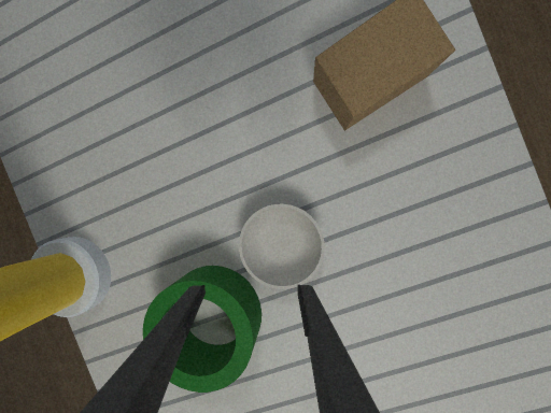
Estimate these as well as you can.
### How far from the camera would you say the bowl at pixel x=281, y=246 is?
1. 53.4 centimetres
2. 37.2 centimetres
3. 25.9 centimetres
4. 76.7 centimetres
3.

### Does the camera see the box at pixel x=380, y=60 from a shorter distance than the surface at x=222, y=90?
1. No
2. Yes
2.

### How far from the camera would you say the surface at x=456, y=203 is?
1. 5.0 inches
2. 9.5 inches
2.

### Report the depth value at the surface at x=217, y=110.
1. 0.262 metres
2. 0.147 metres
1.

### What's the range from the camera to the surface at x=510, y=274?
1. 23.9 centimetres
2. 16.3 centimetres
1.

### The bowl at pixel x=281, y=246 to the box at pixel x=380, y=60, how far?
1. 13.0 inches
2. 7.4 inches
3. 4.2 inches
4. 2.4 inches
2.

